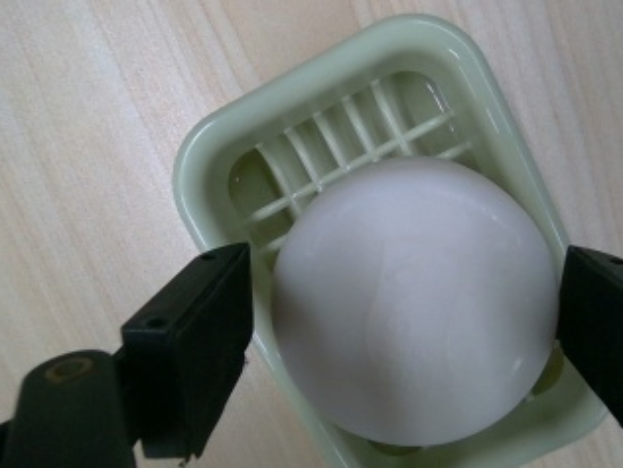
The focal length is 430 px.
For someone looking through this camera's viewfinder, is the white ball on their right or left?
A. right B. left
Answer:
A. right
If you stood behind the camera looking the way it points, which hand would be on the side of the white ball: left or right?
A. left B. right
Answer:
B. right
